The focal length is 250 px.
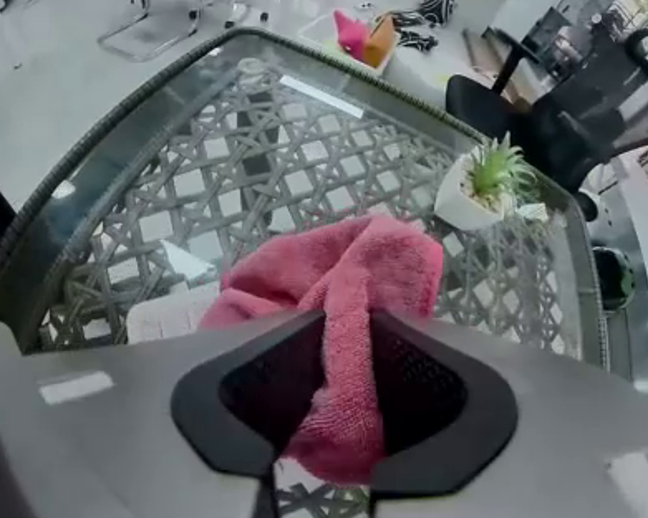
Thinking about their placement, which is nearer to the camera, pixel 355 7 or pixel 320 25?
pixel 320 25

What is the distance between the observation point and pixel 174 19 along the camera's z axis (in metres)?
1.032

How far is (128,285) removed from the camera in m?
0.155

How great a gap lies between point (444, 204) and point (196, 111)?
248mm

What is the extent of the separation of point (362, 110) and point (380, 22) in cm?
124.7

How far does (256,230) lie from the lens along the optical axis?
0.189 m

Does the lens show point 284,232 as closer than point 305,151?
Yes

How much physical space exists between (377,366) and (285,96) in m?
0.257

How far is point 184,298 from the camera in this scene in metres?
0.138

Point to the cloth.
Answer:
(335, 263)

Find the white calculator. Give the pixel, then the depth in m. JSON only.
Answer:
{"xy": [164, 313], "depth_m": 0.135}

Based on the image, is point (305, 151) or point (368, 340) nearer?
point (368, 340)

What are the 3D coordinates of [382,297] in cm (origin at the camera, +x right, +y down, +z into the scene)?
(2.6, 1.8, 11.3)

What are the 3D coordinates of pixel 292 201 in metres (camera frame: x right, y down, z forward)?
(-0.027, -0.047, 0.202)

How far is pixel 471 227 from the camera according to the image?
0.670 feet

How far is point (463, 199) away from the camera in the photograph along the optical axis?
0.178 meters

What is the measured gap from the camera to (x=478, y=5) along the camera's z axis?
1.681 m

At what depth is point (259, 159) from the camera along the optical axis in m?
0.203

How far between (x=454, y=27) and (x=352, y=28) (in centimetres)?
264.7
